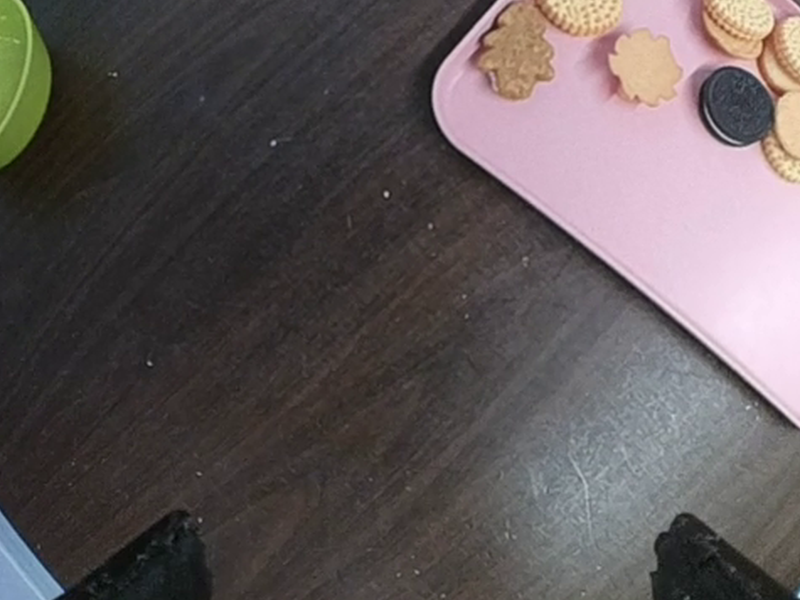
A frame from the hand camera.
[request] State whether the pink tray at (772, 267) appears to the right or left of the fingertips in the image.
[reply] Right.
[request] Is it true that advancing the gripper 5.1 inches would make its fingertips undershoot the pink tray at (772, 267)? (Y/N)
[reply] Y.
